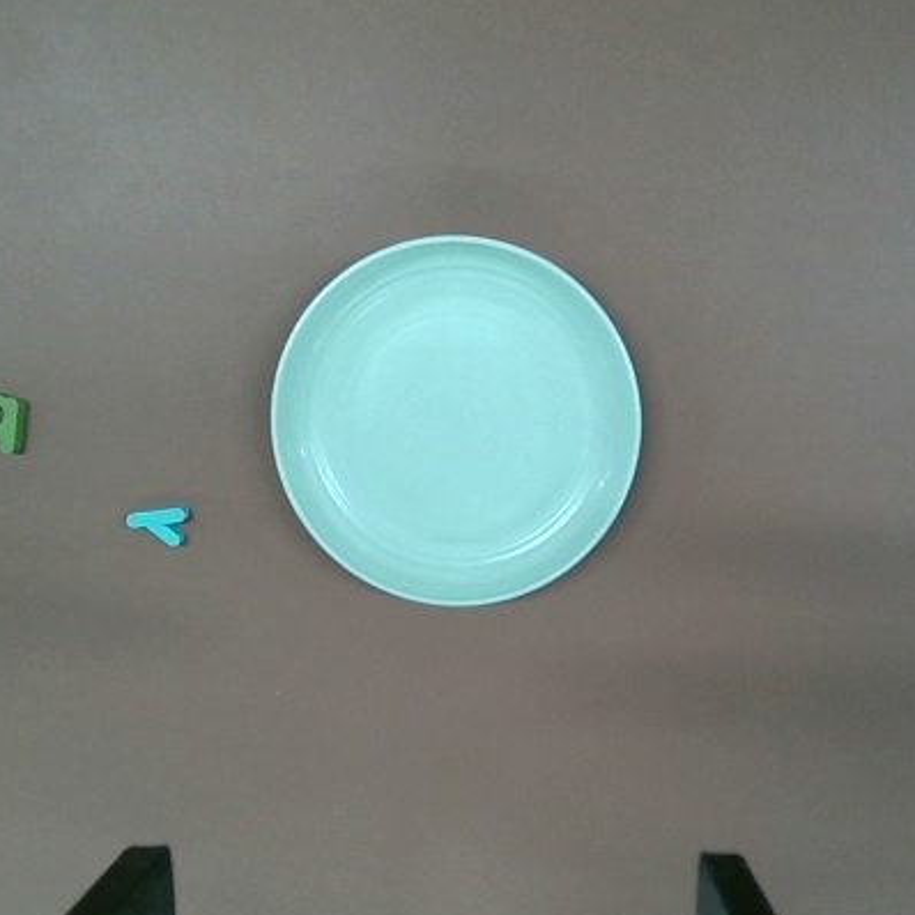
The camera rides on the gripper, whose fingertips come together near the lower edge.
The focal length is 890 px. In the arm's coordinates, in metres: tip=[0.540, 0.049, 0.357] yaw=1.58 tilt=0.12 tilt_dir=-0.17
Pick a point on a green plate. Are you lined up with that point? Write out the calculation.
Green plate: at (456, 424)
Where the gripper would land: (490, 507)
Offset right in the picture ≈ -0.018 m
Offset up in the picture ≈ 0.048 m
Picture right, in the arm's axes = (cos(yaw), sin(yaw)) = (cos(1.58), sin(1.58)) = (-0.009, 1.000)
Picture up, in the arm's axes = (-sin(yaw), cos(yaw)) = (-1.000, -0.009)
Move = offset right × picture right + offset up × picture up = -0.018 × (-0.009, 1.000) + 0.048 × (-1.000, -0.009) = (-0.048, -0.018) m
Goal = tip + move = (0.540, 0.049) + (-0.048, -0.018) = (0.492, 0.031) m
Length of the move = √((-0.048)² + (-0.018)²) = 0.051 m
Lined up (within 0.02 m)? 0.051 ≥ 0.02, so no
